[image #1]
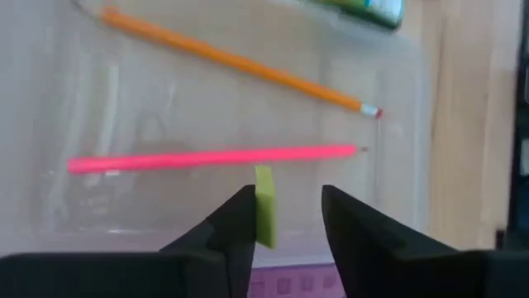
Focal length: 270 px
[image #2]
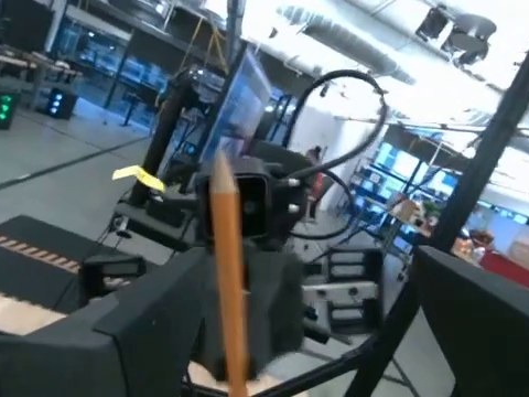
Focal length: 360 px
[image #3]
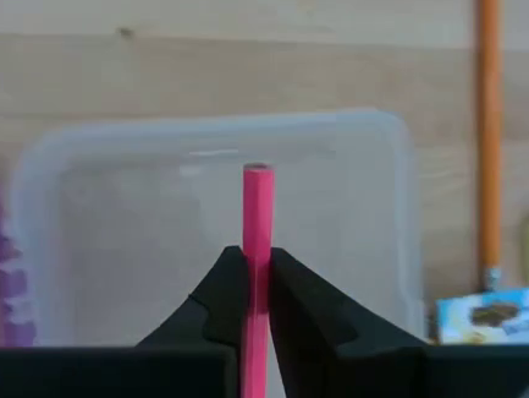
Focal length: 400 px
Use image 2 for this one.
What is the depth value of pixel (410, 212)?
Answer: 181.0 inches.
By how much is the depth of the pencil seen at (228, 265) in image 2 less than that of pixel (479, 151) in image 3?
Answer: 3.6 inches.
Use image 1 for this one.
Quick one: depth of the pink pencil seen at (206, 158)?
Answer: 5.8 inches.
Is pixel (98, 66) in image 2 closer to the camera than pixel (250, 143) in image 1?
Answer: No.
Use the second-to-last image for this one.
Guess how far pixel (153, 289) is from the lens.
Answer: 3.1 inches.
